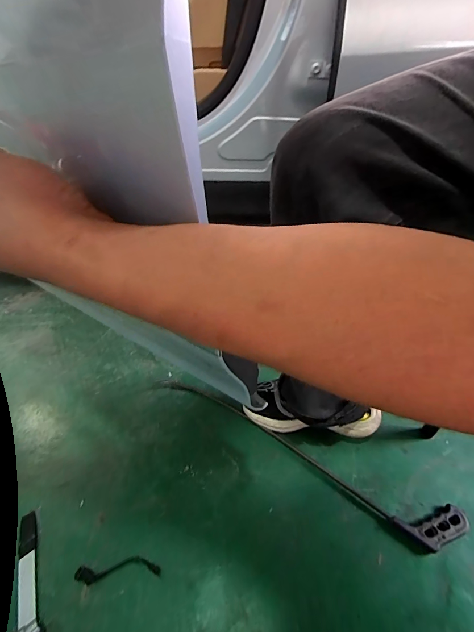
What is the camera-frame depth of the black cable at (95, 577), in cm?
50.6
